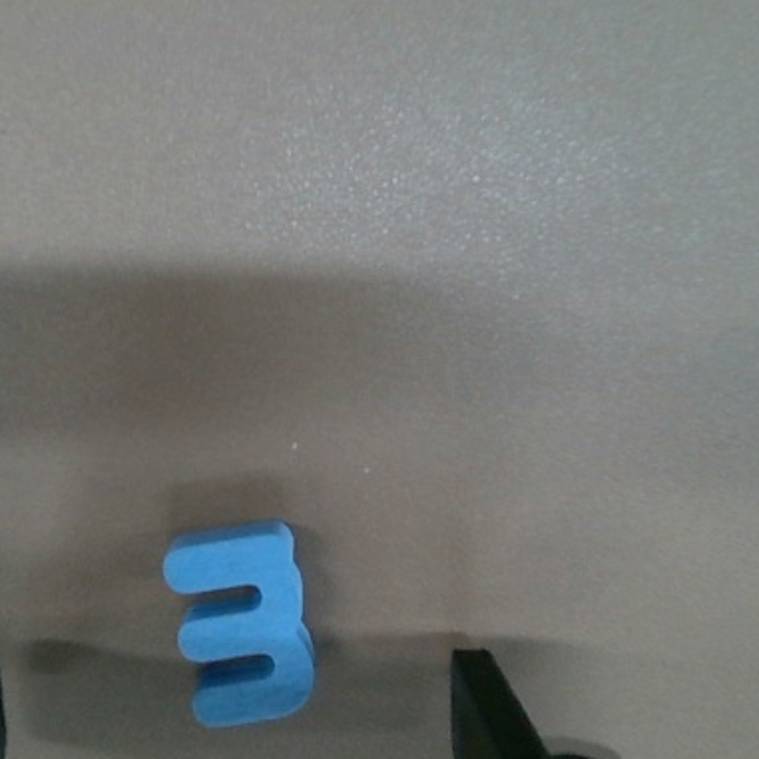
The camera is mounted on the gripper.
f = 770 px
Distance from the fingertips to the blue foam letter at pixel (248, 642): 0.027 m.
